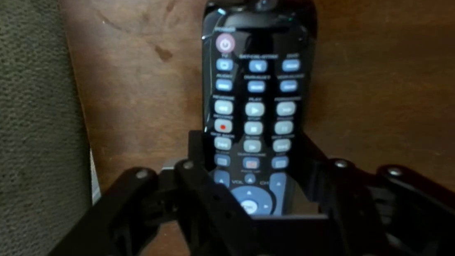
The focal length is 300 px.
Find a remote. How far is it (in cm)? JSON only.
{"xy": [259, 33], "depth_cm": 12.9}
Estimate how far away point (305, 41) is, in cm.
12.9
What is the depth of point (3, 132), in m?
0.15
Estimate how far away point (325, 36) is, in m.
0.18
